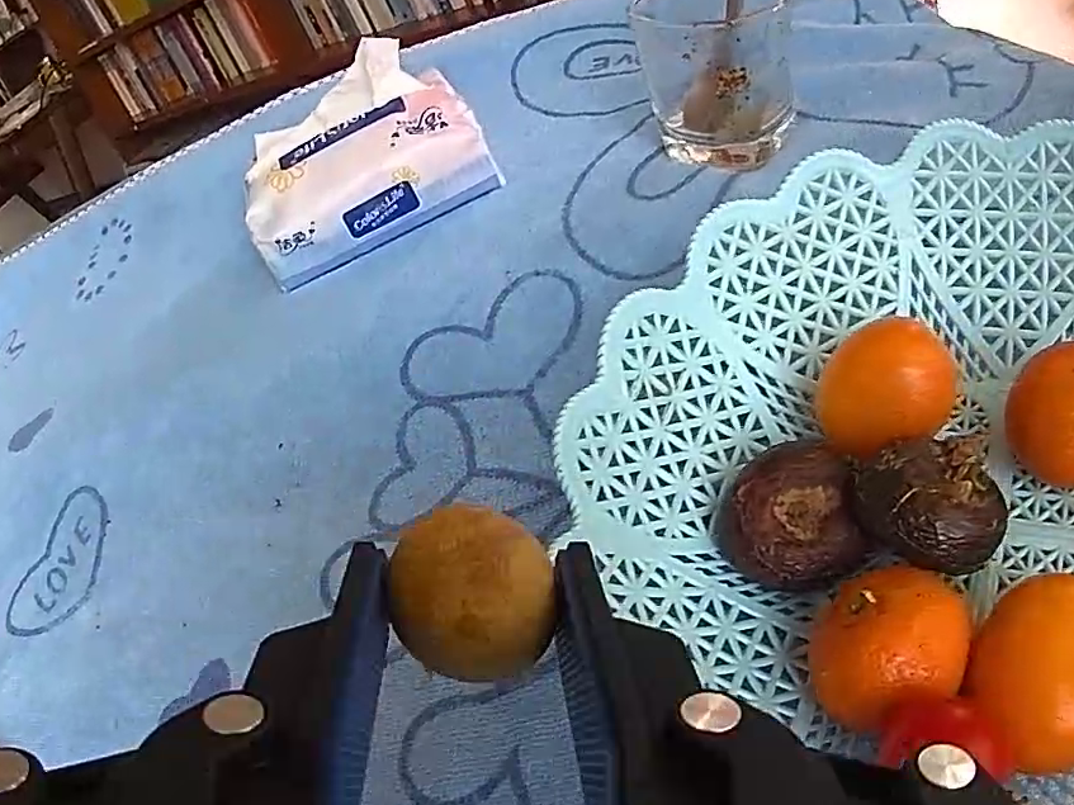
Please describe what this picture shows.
A black gripper holds a round brownish-yellow object above a blue patterned cloth, with a pale turquoise basket of fruit, a tissue pack and a glass nearby and bookshelves in the background.
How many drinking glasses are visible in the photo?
One glass.
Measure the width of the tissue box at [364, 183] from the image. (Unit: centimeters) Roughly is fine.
12 centimetres
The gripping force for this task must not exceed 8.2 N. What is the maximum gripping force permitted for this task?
The maximum permitted gripping force is 8.2 N.
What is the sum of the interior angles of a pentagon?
540 degrees.
